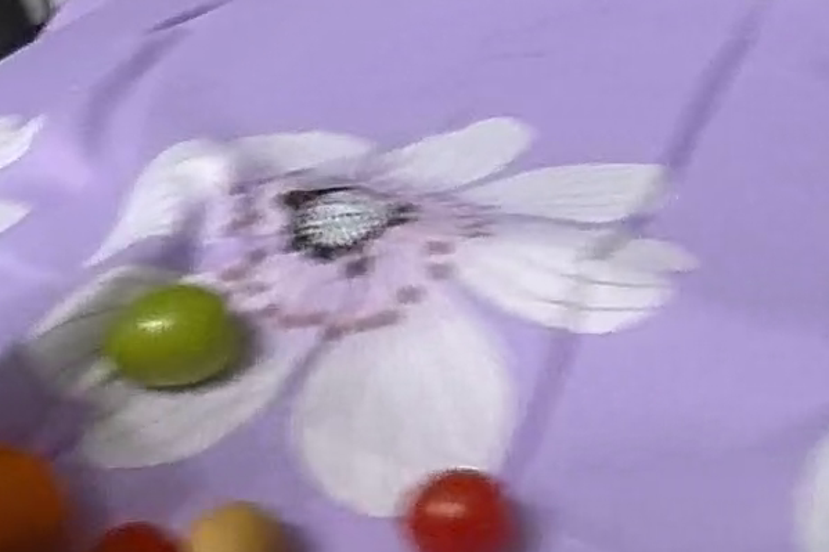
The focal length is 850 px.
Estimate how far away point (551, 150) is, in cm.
37.6
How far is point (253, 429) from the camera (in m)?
0.27
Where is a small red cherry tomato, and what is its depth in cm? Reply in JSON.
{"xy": [461, 512], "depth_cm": 21.3}
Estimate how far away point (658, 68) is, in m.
0.44
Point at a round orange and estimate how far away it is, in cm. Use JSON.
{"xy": [0, 519], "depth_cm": 20.7}
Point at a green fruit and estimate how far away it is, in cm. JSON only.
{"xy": [176, 338], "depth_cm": 27.0}
